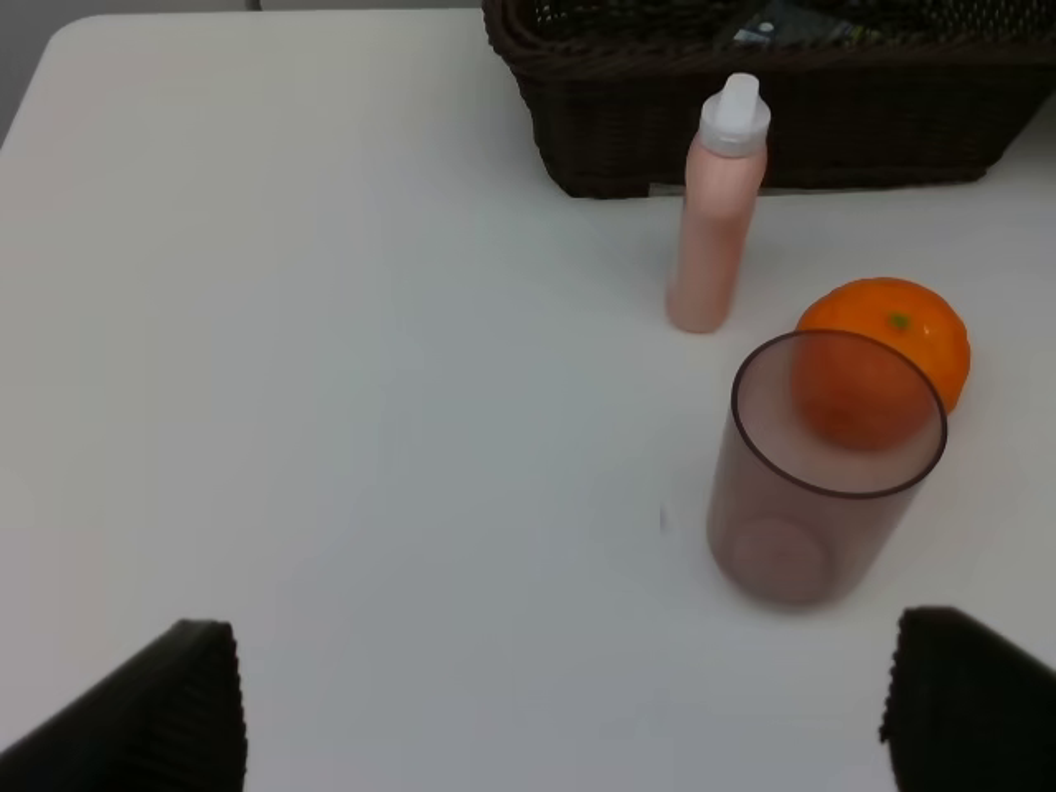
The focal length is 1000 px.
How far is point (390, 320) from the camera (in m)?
0.491
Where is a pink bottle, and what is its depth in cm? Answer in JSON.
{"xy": [728, 149], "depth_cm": 41.1}
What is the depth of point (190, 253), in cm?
51.6
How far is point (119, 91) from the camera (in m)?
0.590
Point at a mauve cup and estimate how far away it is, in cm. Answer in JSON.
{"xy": [834, 441], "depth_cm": 37.9}
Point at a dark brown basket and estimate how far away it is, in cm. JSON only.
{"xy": [914, 106], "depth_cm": 48.6}
